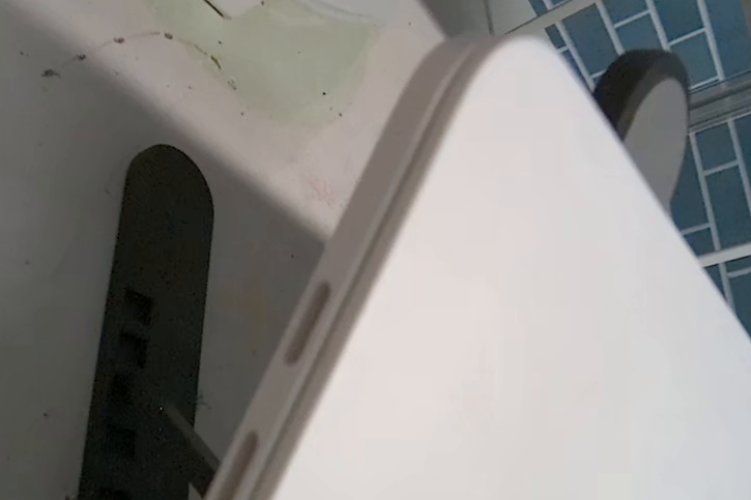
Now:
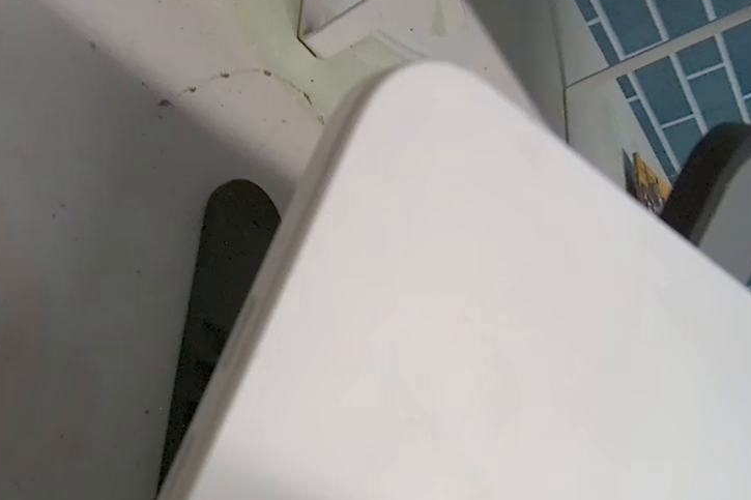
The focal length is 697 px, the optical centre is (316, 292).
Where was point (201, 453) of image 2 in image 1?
moved
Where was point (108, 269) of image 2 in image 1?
out of view
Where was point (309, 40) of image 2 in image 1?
out of view
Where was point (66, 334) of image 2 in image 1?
out of view
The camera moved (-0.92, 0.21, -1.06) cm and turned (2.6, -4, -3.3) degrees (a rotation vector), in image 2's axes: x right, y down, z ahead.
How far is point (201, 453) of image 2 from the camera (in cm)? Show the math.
In image 1: it moved, so can't triangulate
Depth ≈ 6.7 cm
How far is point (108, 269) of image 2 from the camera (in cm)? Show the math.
In image 1: out of view, so can't triangulate
Depth ≈ 15.9 cm
